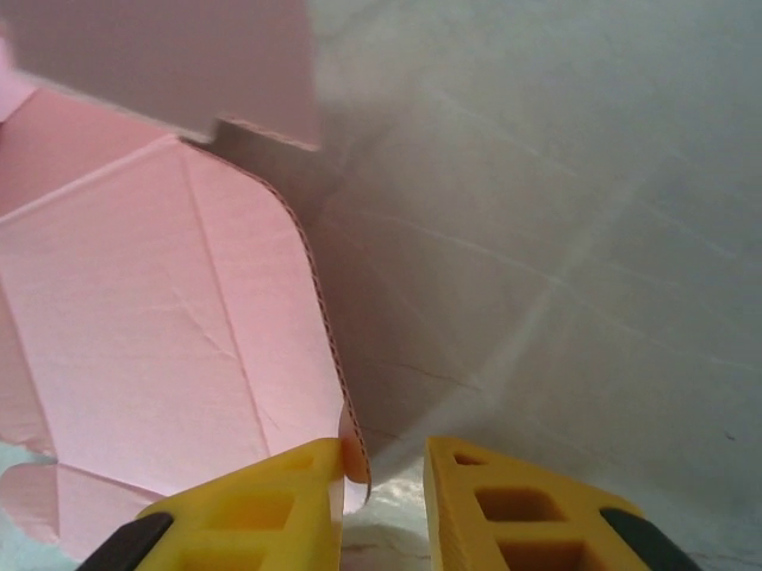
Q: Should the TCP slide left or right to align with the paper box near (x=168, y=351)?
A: Left.
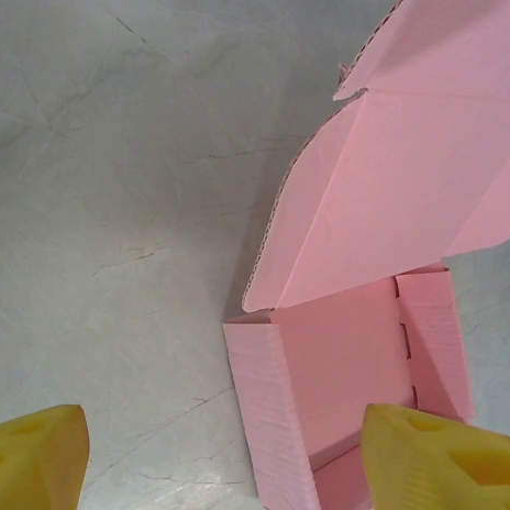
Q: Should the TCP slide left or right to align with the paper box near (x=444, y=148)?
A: Right.
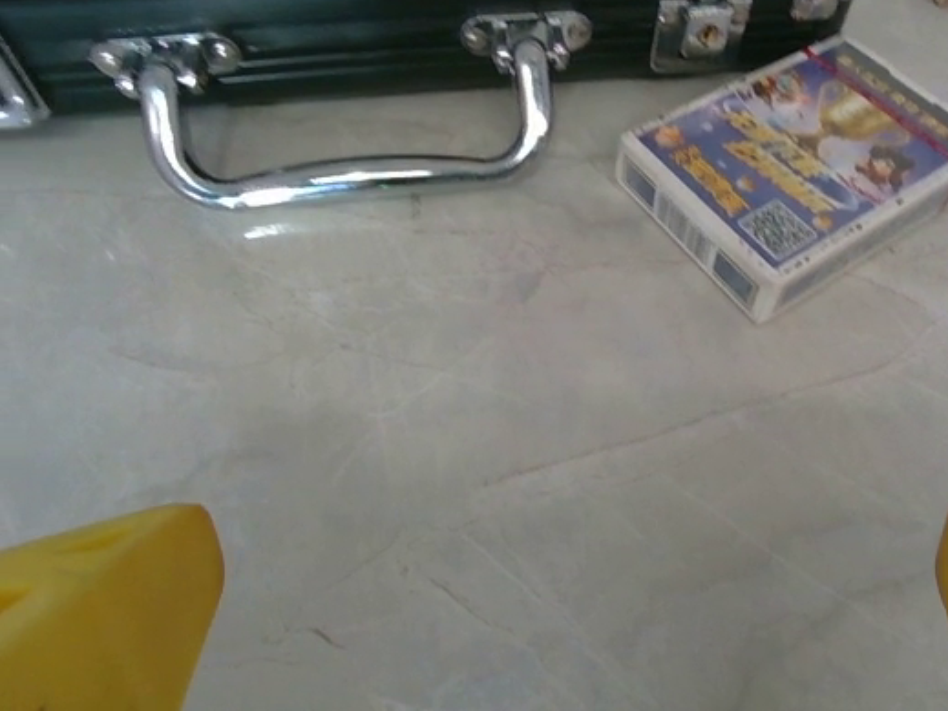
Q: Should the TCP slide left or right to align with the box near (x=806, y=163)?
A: Right.
